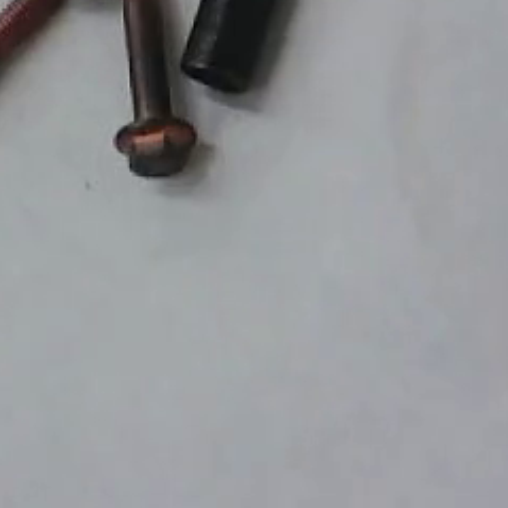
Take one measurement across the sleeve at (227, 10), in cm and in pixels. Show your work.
Real span ≈ 1.5 cm
Endpoints: (200, 1), (270, 25)
Apparent span = √((270 − 200)² + (25 − 1)²) = 74 px
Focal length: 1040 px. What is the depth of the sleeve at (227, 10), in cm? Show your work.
Depth = focal length × real span ÷ apparent span = 1040 × 1.5 ÷ 74 = 21.1 cm
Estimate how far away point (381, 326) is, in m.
0.22
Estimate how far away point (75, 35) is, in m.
0.25
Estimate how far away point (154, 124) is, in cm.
21.6
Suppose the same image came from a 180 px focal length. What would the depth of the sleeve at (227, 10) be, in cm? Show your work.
Depth = focal length × real span ÷ apparent span = 180 × 1.5 ÷ 74 = 3.6 cm
